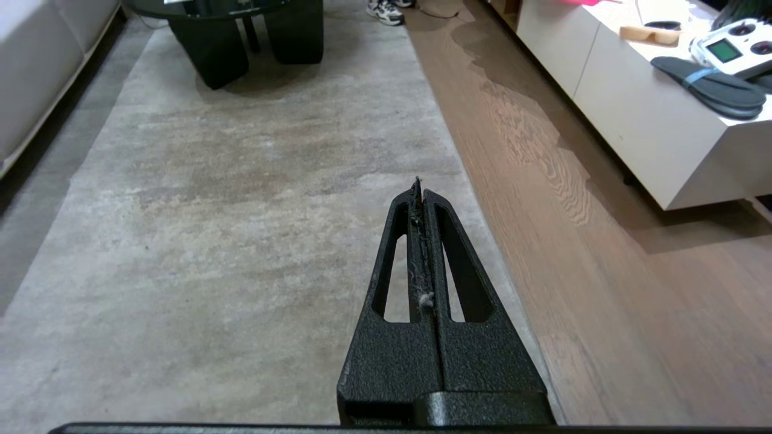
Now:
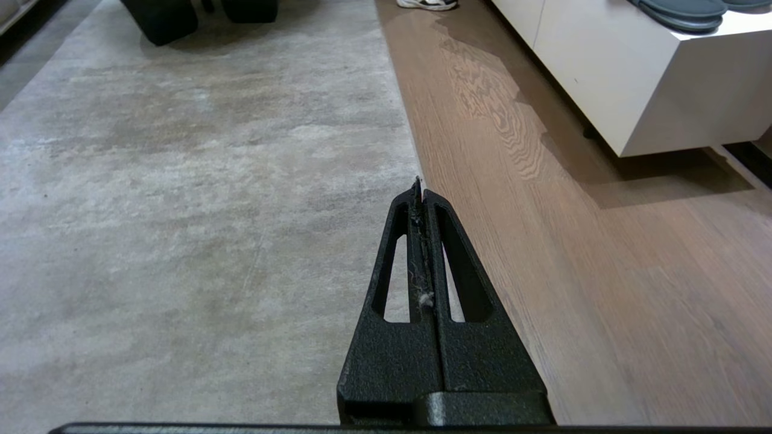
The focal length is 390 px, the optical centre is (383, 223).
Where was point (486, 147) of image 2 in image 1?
[538, 195]
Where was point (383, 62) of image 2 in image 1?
[431, 107]
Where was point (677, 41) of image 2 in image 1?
[724, 125]
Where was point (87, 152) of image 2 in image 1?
[174, 202]
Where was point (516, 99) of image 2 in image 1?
[558, 144]
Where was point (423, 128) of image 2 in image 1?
[479, 176]
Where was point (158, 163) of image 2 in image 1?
[243, 213]
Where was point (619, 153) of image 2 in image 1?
[664, 205]
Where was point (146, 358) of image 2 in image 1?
[275, 402]
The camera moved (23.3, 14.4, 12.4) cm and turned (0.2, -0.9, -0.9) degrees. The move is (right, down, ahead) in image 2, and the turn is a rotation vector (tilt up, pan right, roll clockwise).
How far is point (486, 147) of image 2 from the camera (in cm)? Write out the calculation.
Same point in image 1: (538, 195)
Lens distortion: small
Corrected for the turn = (538, 195) rotated by (-0.2, 0.9, 0.9) degrees = (546, 199)
Parallax in x = 546 - 486 = 60 px
Pixels from centre = 546 - 383 = 163 px
Depth = (focal length * move right - pixels from centre * move ahead) / parallax = (390 * 23.3 - 163 * 12.4) / 60 = (9087 - 2021.2) / 60 = 7065.8 / 60 = 117.8 cm
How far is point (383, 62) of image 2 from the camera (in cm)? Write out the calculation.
Same point in image 1: (431, 107)
Lens distortion: small
Corrected for the turn = (431, 107) rotated by (-0.2, 0.9, 0.9) degrees = (439, 109)
Parallax in x = 439 - 383 = 56 px
Pixels from centre = 439 - 383 = 56 px
Depth = (focal length * move right - pixels from centre * move ahead) / parallax = (390 * 23.3 - 56 * 12.4) / 56 = (9087 - 694.4) / 56 = 8392.6 / 56 = 149.9 cm
